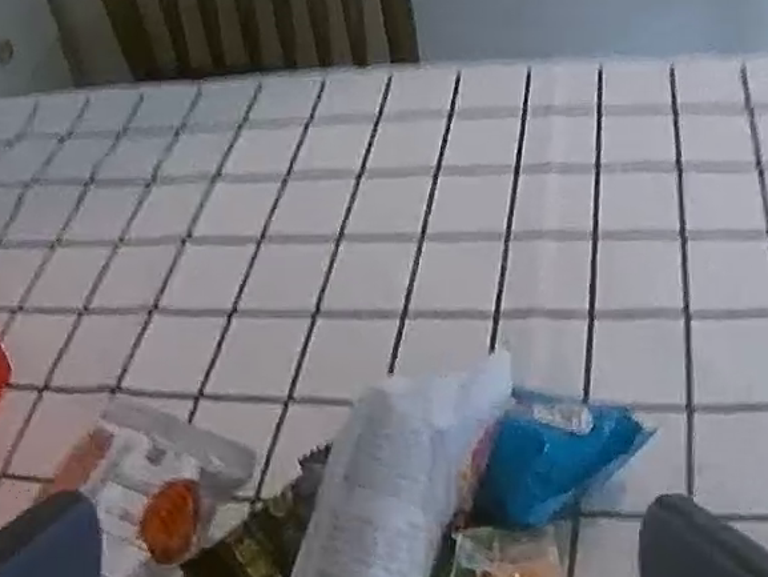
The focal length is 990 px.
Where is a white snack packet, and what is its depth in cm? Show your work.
Pixel: (406, 459)
Edge pixels: (307, 527), (431, 567)
Size in pixels = sqrt((431 - 307)**2 + (567 - 527)**2) = 130 px
Actual size ~ 3.6 cm
Depth = focal length * actual size / size in pixels = 990 * 3.6 / 130 = 27.4 cm
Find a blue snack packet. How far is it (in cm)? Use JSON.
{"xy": [554, 447], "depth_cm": 29.0}
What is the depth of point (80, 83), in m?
1.301
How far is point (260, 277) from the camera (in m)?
0.435
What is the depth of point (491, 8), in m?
1.177
